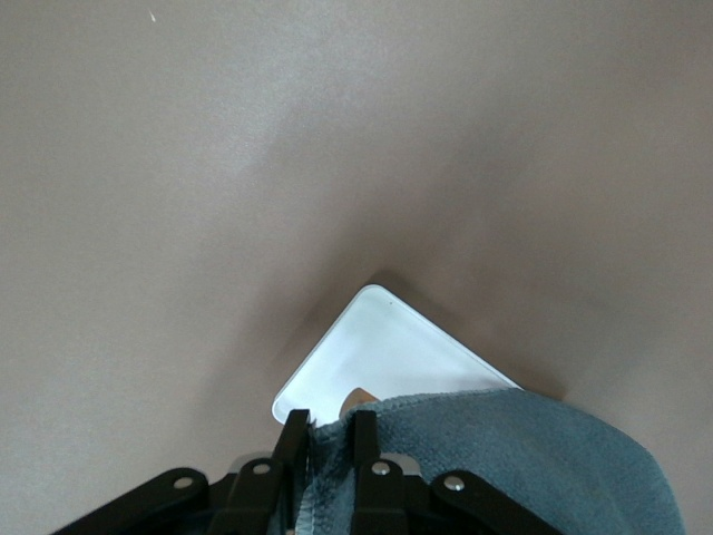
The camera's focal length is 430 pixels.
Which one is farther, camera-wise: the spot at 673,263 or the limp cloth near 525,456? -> The farther one is the spot at 673,263.
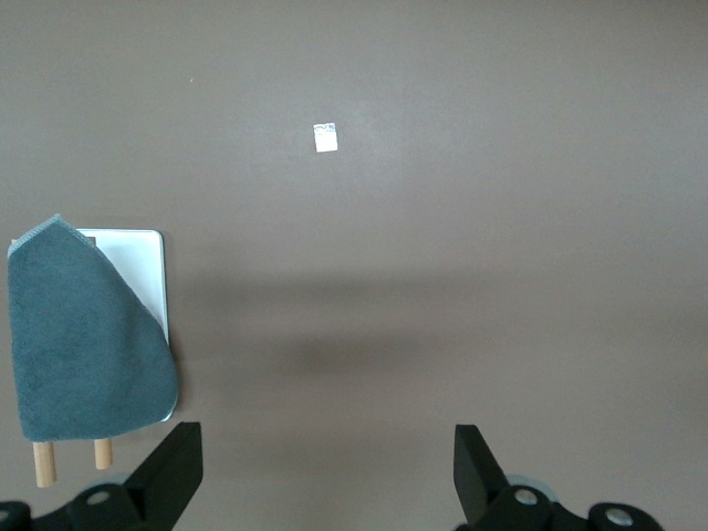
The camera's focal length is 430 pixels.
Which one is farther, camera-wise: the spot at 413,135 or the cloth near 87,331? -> The farther one is the spot at 413,135.
